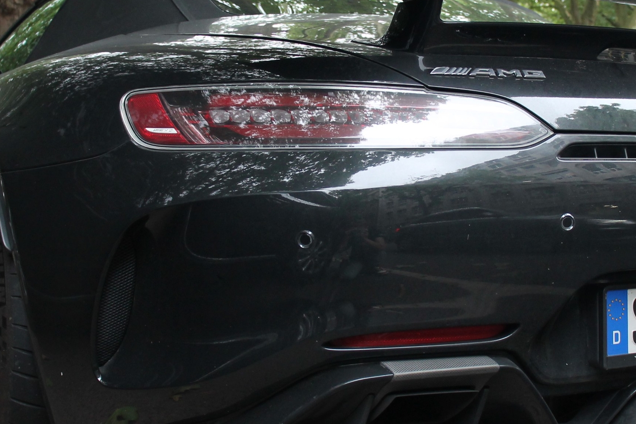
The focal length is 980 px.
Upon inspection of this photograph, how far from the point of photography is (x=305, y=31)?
209 cm

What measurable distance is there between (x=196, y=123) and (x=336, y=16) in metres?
0.65

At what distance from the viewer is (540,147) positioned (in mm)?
1796

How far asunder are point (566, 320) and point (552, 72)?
0.49 meters

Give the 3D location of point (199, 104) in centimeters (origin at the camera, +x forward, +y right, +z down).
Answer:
(179, -21, -19)

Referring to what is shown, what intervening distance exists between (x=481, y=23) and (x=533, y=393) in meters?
0.73

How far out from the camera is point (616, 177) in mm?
1825

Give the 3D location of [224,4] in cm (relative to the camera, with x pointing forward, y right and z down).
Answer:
(242, -23, -50)

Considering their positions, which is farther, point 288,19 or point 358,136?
point 288,19

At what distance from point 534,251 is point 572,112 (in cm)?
30

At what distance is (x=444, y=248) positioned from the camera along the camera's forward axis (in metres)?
1.70

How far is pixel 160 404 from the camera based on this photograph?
1783mm

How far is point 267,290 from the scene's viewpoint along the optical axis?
168cm

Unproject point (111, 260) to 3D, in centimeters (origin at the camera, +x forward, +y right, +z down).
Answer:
(181, -37, 9)

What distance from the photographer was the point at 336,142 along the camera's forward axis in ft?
5.66

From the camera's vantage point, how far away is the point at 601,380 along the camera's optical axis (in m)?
1.90

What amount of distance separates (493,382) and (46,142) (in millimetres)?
1000

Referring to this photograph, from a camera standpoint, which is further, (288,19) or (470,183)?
(288,19)

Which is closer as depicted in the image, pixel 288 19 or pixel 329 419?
pixel 329 419

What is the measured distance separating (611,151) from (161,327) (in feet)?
2.95

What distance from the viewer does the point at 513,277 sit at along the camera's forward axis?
68.5 inches
